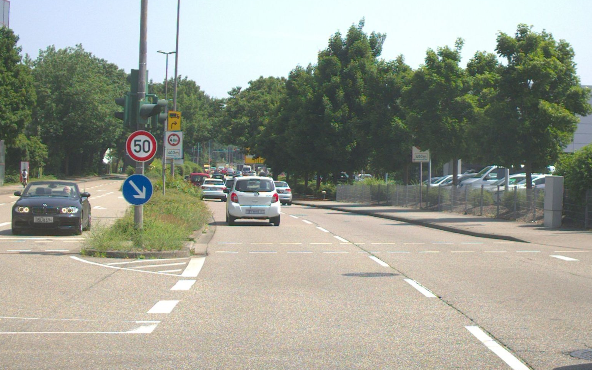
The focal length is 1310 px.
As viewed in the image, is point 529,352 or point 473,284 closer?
point 529,352

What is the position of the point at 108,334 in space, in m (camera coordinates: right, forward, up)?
(-1.75, 12.26, -1.39)

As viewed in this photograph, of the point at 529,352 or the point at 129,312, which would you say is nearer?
the point at 529,352

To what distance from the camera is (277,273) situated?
1988 centimetres

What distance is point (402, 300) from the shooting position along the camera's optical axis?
1560 centimetres

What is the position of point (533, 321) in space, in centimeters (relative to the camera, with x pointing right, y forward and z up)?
(242, 1332, -138)

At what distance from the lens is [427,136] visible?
58405 millimetres

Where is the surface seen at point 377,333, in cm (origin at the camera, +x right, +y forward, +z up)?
(77, 1240, -139)

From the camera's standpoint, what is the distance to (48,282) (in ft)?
59.4

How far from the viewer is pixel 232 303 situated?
15398 millimetres

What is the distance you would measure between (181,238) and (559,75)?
69.6ft

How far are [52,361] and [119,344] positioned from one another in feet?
3.70

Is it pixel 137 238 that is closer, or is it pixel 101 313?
pixel 101 313

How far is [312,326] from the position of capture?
1310 cm

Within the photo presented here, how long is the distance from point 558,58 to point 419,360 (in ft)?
109

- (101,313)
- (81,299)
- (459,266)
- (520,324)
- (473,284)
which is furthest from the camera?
(459,266)

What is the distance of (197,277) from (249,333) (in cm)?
683

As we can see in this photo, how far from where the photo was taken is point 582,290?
16767 millimetres

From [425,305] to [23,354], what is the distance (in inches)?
213

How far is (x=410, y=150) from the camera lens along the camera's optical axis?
6718cm

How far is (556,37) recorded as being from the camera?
45.3 metres

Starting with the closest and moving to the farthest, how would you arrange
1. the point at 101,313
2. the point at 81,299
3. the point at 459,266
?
the point at 101,313, the point at 81,299, the point at 459,266

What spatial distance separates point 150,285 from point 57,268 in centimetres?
328
